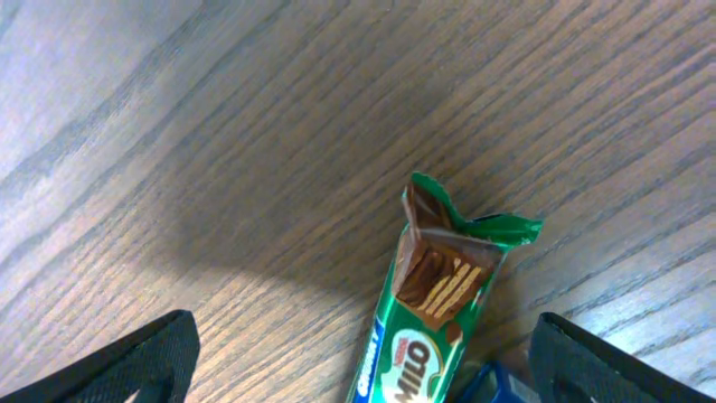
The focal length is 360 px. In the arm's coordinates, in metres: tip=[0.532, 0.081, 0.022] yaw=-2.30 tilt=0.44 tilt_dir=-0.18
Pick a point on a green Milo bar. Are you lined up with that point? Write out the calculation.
Green Milo bar: at (431, 297)
Where the gripper would land: (369, 309)
Offset right in the picture ≈ 0.019 m
Offset up in the picture ≈ 0.007 m
Picture right, in the arm's axes = (cos(yaw), sin(yaw)) = (cos(-2.30), sin(-2.30)) = (-0.666, -0.746)
Picture up, in the arm's axes = (-sin(yaw), cos(yaw)) = (0.746, -0.666)
Move = offset right · picture right + offset up · picture up = 0.019 · (-0.666, -0.746) + 0.007 · (0.746, -0.666) = (-0.007, -0.019) m
Goal = tip + move = (0.532, 0.081) + (-0.007, -0.019) = (0.525, 0.062) m
Distance to move = √((-0.007)² + (-0.019)²) = 0.02025 m
Lined up (within 0.02 m)? 0.02025 ≥ 0.02, so no
